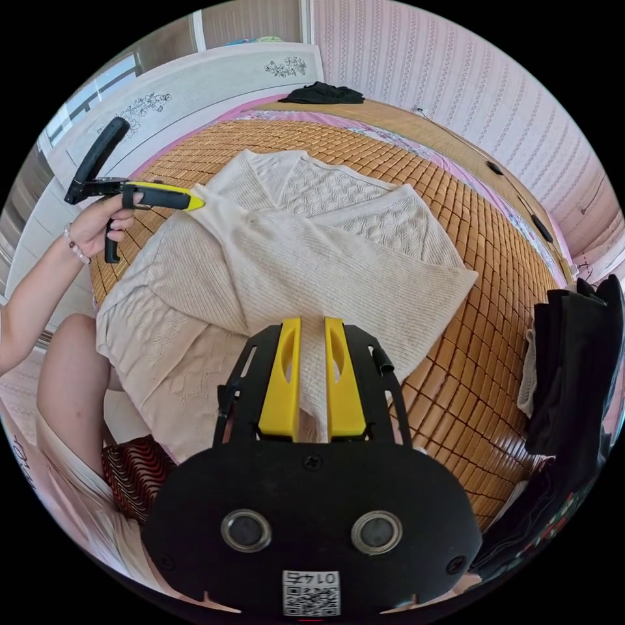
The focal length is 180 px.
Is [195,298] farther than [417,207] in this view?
No

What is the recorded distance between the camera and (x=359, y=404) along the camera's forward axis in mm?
67

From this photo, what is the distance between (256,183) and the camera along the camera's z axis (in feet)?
1.00

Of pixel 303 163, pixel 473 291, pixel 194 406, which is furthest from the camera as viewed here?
pixel 303 163

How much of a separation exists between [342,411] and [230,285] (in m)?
0.20

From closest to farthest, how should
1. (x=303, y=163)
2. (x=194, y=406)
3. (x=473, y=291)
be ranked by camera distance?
(x=194, y=406), (x=473, y=291), (x=303, y=163)

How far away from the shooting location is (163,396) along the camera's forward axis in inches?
7.22

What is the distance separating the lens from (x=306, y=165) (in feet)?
1.09

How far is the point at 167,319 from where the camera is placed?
217mm

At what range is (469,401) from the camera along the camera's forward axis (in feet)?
0.64

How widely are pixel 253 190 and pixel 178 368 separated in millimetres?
337

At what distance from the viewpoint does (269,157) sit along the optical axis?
341mm

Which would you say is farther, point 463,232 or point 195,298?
point 463,232

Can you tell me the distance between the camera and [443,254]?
257mm

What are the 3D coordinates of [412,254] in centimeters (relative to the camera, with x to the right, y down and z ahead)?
(15.4, -10.1, 25.5)

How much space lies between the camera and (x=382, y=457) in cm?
4.5

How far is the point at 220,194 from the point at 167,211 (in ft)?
0.53

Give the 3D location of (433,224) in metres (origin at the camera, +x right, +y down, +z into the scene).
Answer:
(0.218, -0.173, 0.270)

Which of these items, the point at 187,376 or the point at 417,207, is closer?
the point at 187,376

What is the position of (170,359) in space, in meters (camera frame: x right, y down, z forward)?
(-0.191, 0.053, 0.198)

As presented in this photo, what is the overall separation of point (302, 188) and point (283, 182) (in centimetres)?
4.5

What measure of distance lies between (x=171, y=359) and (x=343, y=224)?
321 mm

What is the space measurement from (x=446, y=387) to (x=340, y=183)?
0.41 meters
